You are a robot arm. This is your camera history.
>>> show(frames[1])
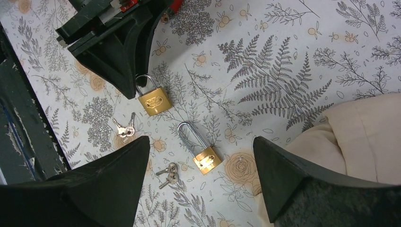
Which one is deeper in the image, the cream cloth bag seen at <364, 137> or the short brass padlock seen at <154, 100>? short brass padlock
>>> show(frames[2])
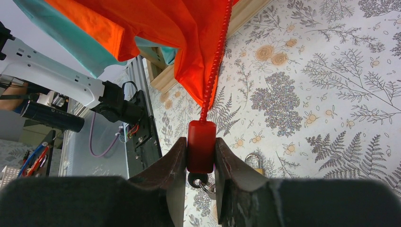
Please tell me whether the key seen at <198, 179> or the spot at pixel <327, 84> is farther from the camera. spot at pixel <327, 84>
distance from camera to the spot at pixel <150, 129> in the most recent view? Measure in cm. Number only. 57.4
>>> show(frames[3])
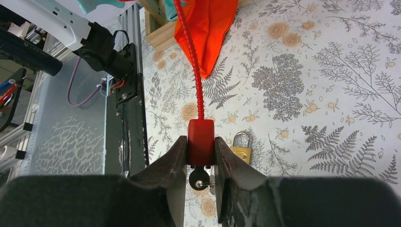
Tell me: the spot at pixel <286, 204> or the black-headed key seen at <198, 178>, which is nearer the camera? spot at pixel <286, 204>
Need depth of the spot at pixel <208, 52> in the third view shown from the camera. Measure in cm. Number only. 45.4
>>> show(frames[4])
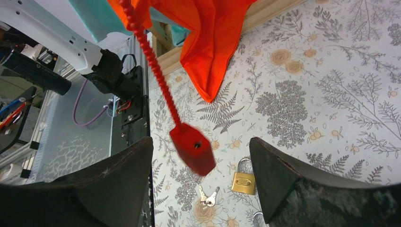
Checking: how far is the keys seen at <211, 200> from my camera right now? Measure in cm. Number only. 35.4
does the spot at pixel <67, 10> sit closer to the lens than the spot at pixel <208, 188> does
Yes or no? no
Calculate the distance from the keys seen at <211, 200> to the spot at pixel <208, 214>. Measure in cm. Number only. 2.2
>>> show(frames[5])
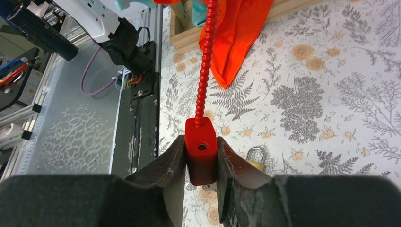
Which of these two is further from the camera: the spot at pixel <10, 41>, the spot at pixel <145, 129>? spot at pixel <10, 41>
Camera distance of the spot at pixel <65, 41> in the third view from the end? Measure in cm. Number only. 43.0
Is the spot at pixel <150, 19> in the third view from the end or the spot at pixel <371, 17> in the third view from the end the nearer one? spot at pixel <371, 17> in the third view from the end
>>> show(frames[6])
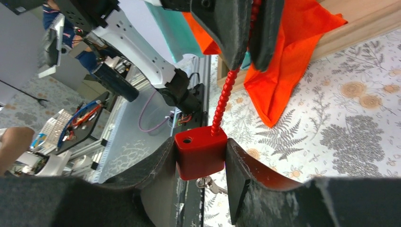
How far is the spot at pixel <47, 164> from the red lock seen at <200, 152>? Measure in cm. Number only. 104.1
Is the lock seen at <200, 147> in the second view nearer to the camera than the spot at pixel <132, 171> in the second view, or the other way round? lock seen at <200, 147> in the second view
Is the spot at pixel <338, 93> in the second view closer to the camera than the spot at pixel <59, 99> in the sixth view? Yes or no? yes
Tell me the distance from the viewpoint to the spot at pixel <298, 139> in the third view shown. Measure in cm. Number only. 31.0
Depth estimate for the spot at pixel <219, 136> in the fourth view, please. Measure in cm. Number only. 40.2
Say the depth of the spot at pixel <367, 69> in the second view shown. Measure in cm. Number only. 30.4
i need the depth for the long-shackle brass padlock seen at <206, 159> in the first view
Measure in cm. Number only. 26.0
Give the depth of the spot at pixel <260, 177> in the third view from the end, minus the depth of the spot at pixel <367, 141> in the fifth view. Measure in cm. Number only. -17.9
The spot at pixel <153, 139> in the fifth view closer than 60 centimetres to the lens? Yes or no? yes
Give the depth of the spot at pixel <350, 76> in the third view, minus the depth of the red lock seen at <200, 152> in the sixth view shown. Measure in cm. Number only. 17.7
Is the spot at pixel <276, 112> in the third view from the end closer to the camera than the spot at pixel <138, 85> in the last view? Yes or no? yes
